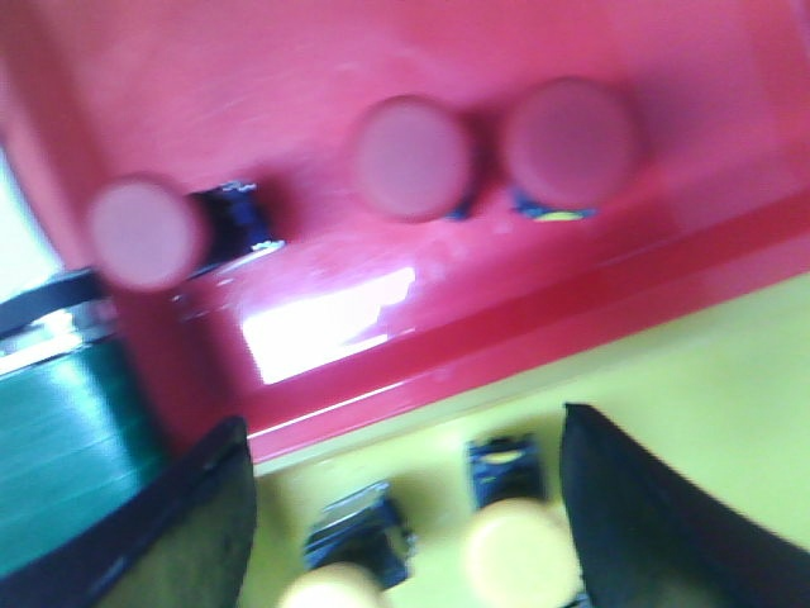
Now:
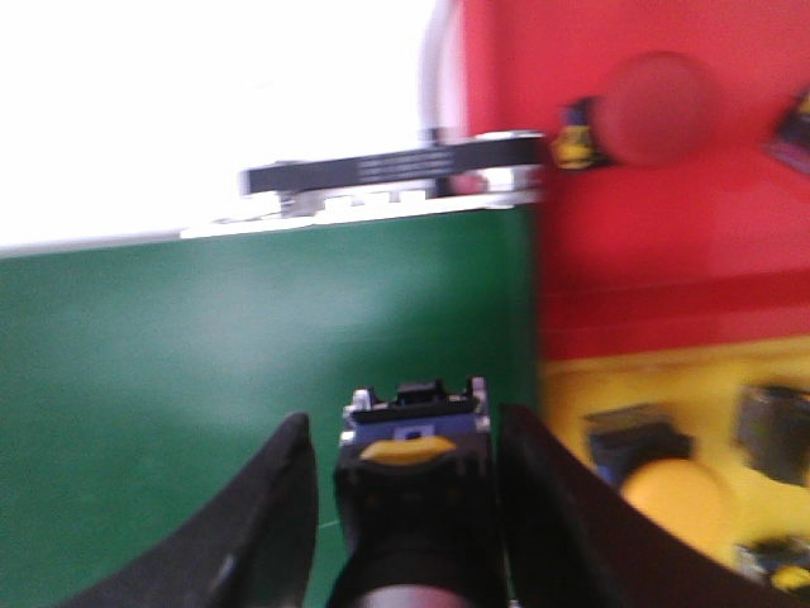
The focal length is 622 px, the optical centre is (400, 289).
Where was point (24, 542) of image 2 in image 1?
out of view
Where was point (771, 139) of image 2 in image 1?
hidden
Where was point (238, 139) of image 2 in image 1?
out of view
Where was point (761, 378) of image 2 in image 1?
[472, 431]
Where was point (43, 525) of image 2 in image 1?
out of view
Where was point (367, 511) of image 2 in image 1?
moved
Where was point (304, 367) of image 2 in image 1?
out of view
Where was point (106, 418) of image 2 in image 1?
out of view
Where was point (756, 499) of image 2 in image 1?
hidden
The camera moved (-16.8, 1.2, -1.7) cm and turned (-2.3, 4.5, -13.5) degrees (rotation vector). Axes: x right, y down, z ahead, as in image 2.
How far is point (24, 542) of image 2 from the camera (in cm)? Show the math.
Same point in image 1: out of view, so can't triangulate
Estimated depth ≈ 24.6 cm
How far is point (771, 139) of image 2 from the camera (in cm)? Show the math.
Same point in image 1: hidden, so can't triangulate
Estimated depth ≈ 27.5 cm
